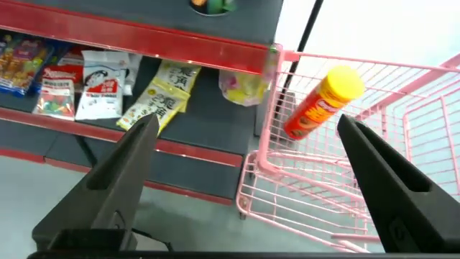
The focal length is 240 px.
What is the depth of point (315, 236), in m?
1.030
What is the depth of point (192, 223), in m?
1.045
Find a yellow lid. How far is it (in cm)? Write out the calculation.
Location: (346, 83)
Opposite edges: (334, 67), (354, 98)
Apparent size = √((354 - 334)² + (98 - 67)²) = 37 px
True size ≈ 6.2 cm
Depth = focal length · true size / apparent size = 240 · 6.2 / 37 = 40.2 cm
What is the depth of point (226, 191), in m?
1.001
